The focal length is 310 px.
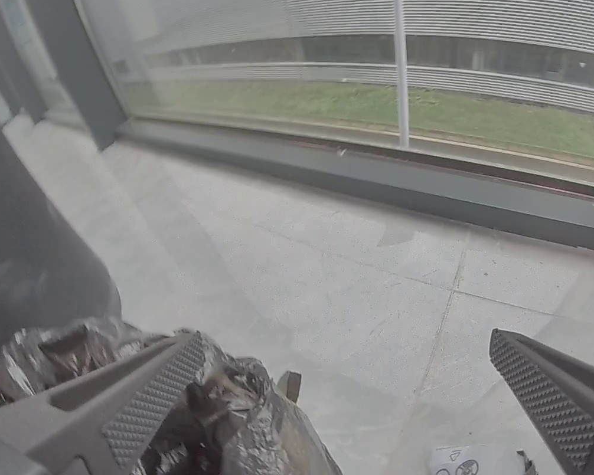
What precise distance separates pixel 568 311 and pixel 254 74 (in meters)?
0.650

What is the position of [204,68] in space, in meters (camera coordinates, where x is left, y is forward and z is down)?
(0.218, 0.613, -0.370)

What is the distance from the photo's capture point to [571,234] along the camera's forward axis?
12.82 inches

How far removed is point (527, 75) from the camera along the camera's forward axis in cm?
28.4

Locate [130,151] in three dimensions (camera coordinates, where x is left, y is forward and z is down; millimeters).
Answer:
(516, 865, -244)

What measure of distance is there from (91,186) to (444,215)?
2.930ft

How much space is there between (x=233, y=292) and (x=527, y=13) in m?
0.542

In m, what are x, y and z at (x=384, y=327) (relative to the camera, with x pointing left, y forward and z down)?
(-0.104, 0.364, 0.112)

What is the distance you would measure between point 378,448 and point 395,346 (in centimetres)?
11.5

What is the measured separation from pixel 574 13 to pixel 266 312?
543 millimetres

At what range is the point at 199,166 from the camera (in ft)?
2.318

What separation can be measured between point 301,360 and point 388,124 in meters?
0.379

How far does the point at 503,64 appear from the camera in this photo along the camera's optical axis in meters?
0.294

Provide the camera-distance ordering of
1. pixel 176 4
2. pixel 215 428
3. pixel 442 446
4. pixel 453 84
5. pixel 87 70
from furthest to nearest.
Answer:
pixel 87 70 > pixel 176 4 > pixel 453 84 > pixel 442 446 > pixel 215 428

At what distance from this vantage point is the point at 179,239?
1.835 ft

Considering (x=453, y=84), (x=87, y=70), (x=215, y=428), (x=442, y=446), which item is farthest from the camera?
(x=87, y=70)

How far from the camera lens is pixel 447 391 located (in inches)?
11.65

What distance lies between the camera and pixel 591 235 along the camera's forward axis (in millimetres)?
305

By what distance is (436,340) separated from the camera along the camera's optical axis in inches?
13.15

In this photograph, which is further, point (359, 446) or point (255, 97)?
point (255, 97)

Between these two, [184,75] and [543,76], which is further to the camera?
[184,75]

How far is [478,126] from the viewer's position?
1.239 feet

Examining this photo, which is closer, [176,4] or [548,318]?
[548,318]
